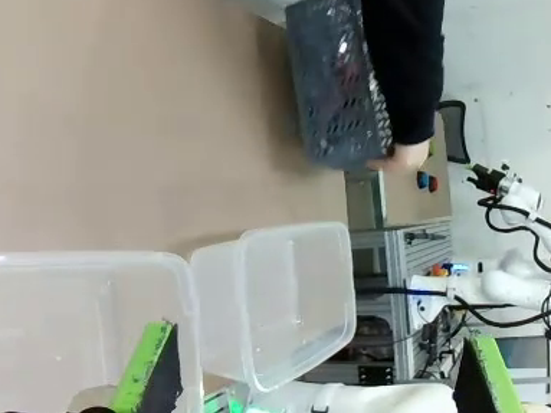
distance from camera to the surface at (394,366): 78.9 inches.
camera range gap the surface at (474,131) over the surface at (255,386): 115.8 inches.
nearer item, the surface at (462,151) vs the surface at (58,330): The surface at (58,330).
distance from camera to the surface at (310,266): 38.3 inches.
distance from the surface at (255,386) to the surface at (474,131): 132.7 inches.
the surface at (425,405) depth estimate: 33.7 inches.
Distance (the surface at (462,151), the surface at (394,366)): 80.5 inches.
